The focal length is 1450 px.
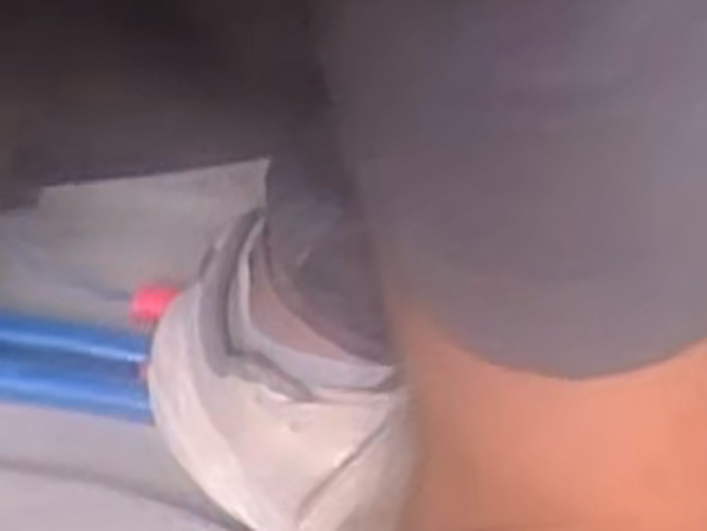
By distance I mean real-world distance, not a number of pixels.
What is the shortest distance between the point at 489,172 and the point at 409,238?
0.019 m

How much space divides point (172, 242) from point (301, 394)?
1.332ft

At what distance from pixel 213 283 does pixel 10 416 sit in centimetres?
14.5

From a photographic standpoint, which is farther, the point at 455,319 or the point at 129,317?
the point at 129,317

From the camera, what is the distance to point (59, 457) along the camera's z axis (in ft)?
2.051

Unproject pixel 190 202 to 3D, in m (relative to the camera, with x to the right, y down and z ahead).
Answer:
(-0.099, -0.039, 0.878)

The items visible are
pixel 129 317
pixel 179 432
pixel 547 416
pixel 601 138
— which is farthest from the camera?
pixel 129 317

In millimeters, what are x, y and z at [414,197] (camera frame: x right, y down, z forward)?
(10, -12, 253)

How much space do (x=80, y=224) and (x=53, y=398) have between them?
26.1 centimetres

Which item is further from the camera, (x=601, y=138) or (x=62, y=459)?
(x=62, y=459)

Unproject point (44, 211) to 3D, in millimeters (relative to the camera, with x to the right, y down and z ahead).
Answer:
(-190, -33, 876)

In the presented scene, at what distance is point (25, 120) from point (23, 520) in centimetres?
20.0

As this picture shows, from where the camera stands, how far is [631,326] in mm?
268

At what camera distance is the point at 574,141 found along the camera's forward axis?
0.245 m

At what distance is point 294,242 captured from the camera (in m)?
0.438

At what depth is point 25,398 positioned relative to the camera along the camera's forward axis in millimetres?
641

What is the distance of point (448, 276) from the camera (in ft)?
0.860

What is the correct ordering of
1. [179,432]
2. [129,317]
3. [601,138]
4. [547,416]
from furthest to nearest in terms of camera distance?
1. [129,317]
2. [179,432]
3. [547,416]
4. [601,138]

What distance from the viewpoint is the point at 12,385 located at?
0.645 metres

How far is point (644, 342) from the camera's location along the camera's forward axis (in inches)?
10.63

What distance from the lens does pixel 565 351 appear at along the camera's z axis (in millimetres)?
271

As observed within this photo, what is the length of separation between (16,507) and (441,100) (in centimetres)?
40.1

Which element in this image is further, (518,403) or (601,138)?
(518,403)
